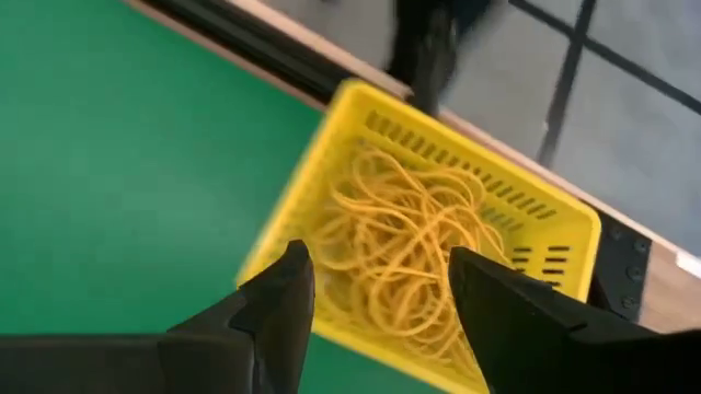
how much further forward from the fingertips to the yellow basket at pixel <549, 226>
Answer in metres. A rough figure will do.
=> That'd be 0.09 m.
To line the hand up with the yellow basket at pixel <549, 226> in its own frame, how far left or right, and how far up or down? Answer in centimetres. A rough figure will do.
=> You'd move 10 cm to the right and 3 cm down.
